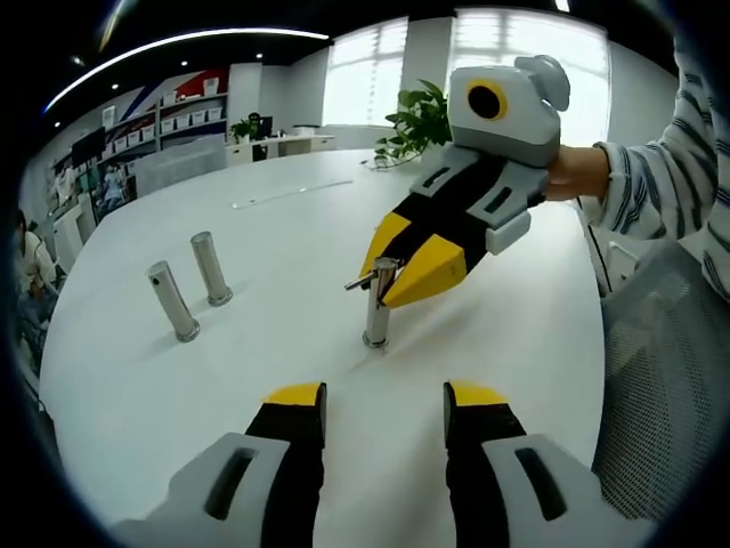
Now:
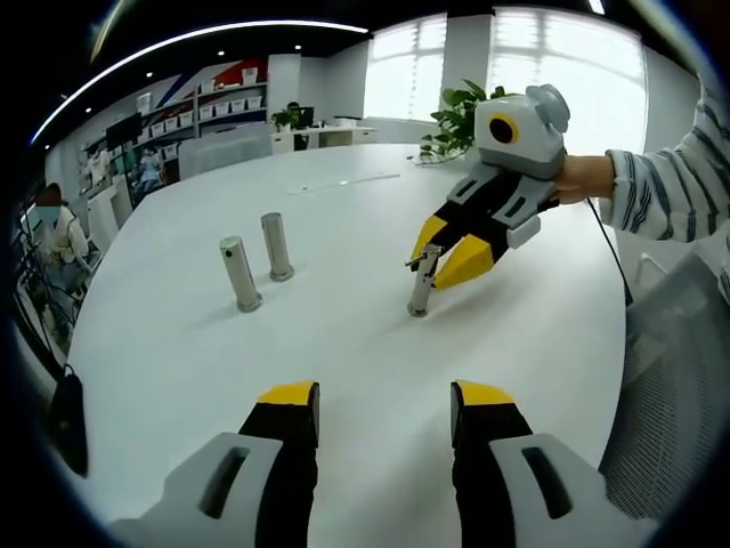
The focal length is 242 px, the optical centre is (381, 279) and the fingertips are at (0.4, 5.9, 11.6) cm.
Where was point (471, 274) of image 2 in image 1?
[437, 289]
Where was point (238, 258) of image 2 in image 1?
[167, 285]
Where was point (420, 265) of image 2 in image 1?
[371, 285]
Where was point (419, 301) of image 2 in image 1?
[376, 330]
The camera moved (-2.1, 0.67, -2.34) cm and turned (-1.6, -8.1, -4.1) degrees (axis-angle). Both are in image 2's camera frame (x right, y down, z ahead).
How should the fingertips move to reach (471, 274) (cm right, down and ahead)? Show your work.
Match in image 1: (437, 289)
Lens distortion: too large to triangulate
Estimated depth ≈ 17.0 cm
Right of the camera ≈ 6.7 cm
Down from the camera ≈ -0.4 cm
From the fingertips = (right, down, depth) − fingertips = (6.7, -0.4, 17.0) − (0.4, 5.9, 11.6) = (6.3, -6.3, 5.4) cm
Between the fingers? no
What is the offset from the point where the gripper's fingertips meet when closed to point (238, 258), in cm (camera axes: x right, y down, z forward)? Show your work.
Match in image 1: (167, 285)
Lens distortion: too large to triangulate
Estimated depth ≈ 16.4 cm
Right of the camera ≈ -11.1 cm
Down from the camera ≈ -1.7 cm
From the fingertips = (right, down, depth) − fingertips = (-11.1, -1.7, 16.4) − (0.4, 5.9, 11.6) = (-11.5, -7.6, 4.8) cm
Between the fingers? no
